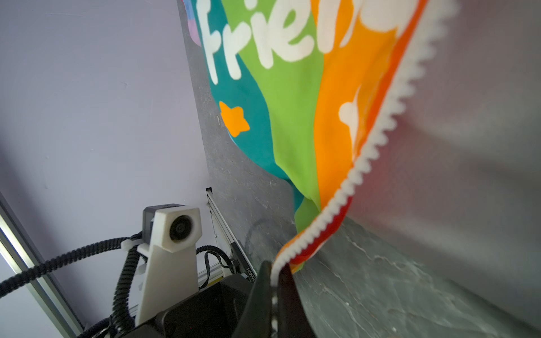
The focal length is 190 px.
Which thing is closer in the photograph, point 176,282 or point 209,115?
point 176,282

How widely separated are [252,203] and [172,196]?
35.9cm

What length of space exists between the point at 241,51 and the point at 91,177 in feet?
1.656

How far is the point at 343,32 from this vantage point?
0.211ft

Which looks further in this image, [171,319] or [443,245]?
[171,319]

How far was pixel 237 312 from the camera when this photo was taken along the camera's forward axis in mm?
153

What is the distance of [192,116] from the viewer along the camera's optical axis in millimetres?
482

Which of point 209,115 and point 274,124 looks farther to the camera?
point 209,115

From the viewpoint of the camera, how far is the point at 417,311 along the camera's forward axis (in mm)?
92

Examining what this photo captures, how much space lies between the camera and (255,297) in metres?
0.068

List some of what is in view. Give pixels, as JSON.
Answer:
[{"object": "zipper", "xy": [380, 129]}]

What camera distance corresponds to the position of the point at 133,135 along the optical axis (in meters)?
0.434

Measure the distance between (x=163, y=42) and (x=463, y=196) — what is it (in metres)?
0.531

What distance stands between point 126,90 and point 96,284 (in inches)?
18.02

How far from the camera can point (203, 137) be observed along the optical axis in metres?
0.451

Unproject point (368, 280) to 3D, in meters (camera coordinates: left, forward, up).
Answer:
(-0.057, 0.114, -0.067)

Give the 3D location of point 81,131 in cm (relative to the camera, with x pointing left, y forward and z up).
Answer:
(39.5, 38.8, 5.9)

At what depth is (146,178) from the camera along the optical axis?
47.3 centimetres
